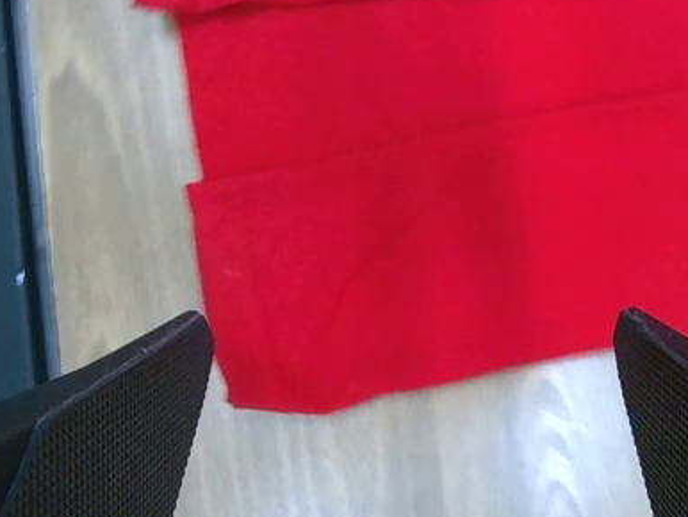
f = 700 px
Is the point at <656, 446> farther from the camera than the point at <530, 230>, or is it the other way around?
point at <530, 230>
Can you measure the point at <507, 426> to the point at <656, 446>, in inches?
6.0
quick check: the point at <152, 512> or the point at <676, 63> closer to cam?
point at <152, 512>
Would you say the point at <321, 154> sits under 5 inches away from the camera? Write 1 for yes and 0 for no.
0
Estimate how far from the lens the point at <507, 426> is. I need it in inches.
10.5
